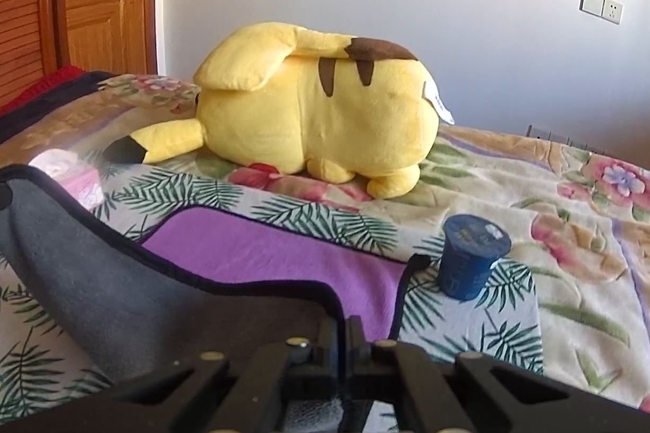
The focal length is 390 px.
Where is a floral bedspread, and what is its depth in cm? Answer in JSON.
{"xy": [600, 256], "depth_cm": 48.9}
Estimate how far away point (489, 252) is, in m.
0.34
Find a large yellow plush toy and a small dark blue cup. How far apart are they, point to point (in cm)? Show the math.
Large yellow plush toy: pixel (318, 118), depth: about 54.5 cm
Small dark blue cup: pixel (469, 264), depth: about 34.7 cm
Gap across the image: about 24.4 cm
Depth gap = 54.5 - 34.7 = 19.8 cm
Total distance = sqrt(gap across the image^2 + depth gap^2) = sqrt(24.4^2 + 19.8^2) = 31.4 cm
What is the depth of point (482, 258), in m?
0.34
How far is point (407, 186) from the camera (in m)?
0.57
